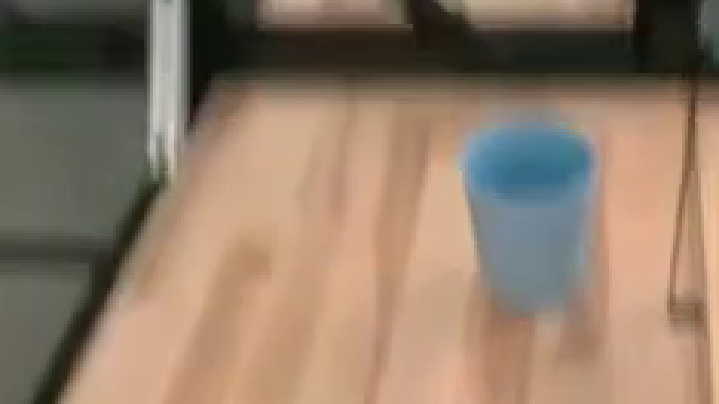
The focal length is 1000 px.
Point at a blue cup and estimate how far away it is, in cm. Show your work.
Location: (527, 160)
Endpoints: (527, 123), (527, 310)
Size in the image = 310 - 123 = 187 px
Physical size ≈ 11.1 cm
Distance = focal length × physical size / size in the image = 1000 × 11.1 / 187 = 59.4 cm
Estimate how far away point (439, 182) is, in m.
0.709
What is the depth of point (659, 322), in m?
0.611
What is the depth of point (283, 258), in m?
0.663
